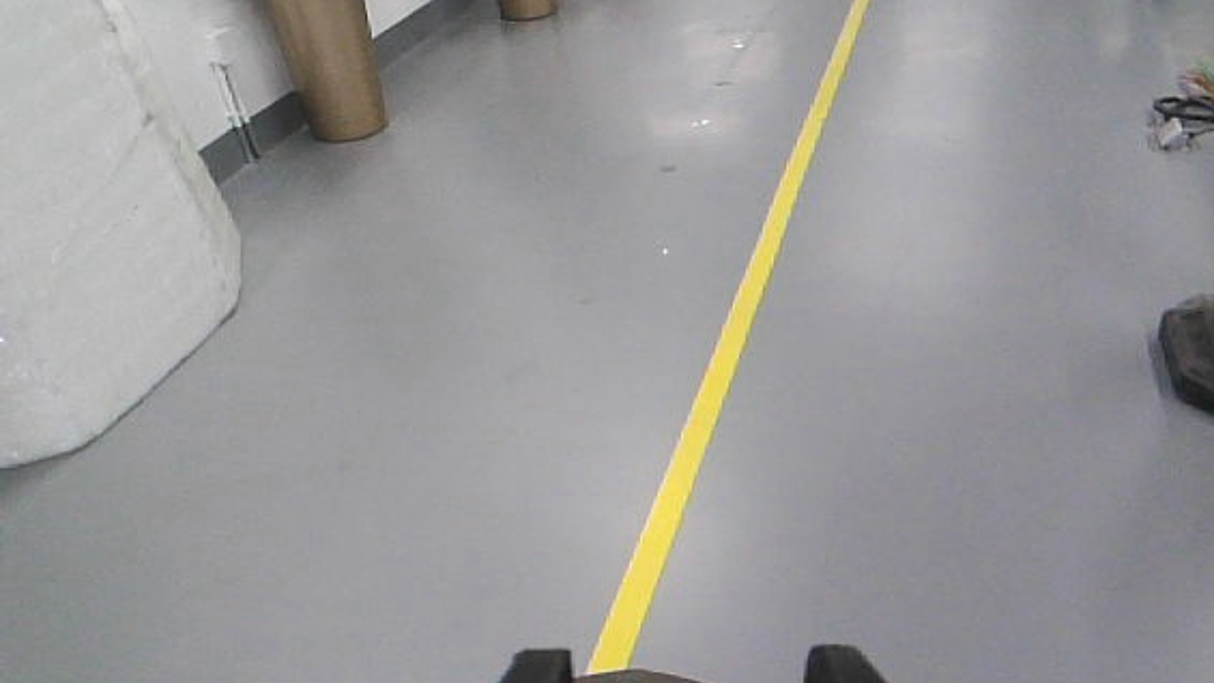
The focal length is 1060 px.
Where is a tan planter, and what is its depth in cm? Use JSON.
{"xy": [316, 13], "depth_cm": 313.3}
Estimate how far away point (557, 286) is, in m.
2.428
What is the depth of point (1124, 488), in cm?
170.4
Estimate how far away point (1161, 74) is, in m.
3.169
